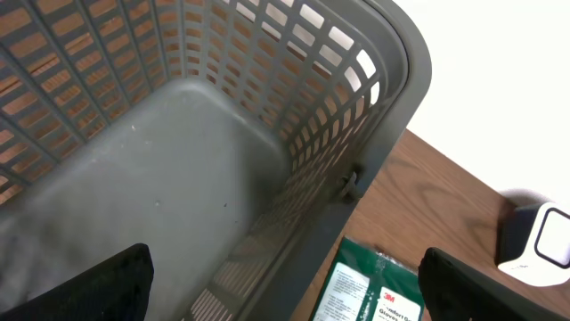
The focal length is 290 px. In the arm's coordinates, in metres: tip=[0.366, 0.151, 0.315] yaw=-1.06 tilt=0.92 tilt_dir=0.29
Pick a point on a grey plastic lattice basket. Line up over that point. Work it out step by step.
Grey plastic lattice basket: pixel (272, 87)
Where the gripper would land: (217, 284)
Error right in the image ~ 0.039 m
Error up in the image ~ 0.241 m
Image right, in the arm's axes = (cos(yaw), sin(yaw)) = (cos(-1.06), sin(-1.06)) = (0.489, -0.872)
Image up, in the arm's axes = (-sin(yaw), cos(yaw)) = (0.872, 0.489)
Move = error right * image right + error up * image up = 0.039 * (0.489, -0.872) + 0.241 * (0.872, 0.489) = (0.229, 0.084) m
Goal = tip + move = (0.366, 0.151) + (0.229, 0.084) = (0.595, 0.235) m
Length of the move = sqrt(0.229**2 + 0.084**2) = 0.244 m
Lined up before the move (within 0.02 m)? 0.244 >= 0.02, so no
